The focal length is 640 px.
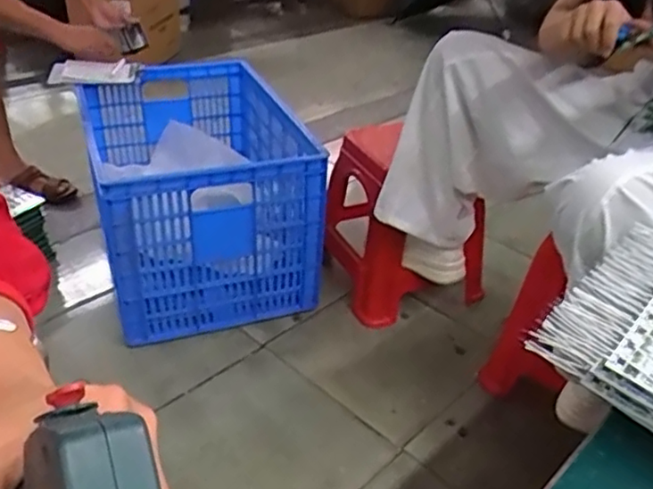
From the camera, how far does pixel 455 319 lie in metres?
1.569

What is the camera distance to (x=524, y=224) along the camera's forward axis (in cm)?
165.4

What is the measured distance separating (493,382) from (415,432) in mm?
218

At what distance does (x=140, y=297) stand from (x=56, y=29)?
0.808 meters

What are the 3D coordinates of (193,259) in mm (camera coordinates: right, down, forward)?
(-290, 32, 1396)

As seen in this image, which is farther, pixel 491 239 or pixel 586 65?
pixel 491 239

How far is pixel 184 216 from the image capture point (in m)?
1.309

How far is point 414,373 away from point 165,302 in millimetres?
576

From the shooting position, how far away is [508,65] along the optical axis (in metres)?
1.046

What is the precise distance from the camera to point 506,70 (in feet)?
3.460

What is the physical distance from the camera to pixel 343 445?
1.221m

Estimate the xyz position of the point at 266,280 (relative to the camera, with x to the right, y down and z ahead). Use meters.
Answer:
(-0.139, 0.083, 1.477)

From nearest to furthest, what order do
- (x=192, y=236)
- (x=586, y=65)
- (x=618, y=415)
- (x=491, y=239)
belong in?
(x=618, y=415) → (x=586, y=65) → (x=192, y=236) → (x=491, y=239)

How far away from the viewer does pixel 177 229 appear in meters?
1.325

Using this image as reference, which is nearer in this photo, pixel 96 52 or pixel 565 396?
pixel 565 396

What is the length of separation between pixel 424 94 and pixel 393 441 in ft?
2.254

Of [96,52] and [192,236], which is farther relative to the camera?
[96,52]

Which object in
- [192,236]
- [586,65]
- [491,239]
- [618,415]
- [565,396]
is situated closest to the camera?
[618,415]

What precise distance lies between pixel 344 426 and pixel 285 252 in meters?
0.415

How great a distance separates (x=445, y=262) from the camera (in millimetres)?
1382

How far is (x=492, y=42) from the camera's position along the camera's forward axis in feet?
3.370

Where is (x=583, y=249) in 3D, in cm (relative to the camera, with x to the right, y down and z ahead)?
(35.9, 0.7, 89.6)

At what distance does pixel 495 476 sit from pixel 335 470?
1.455 feet
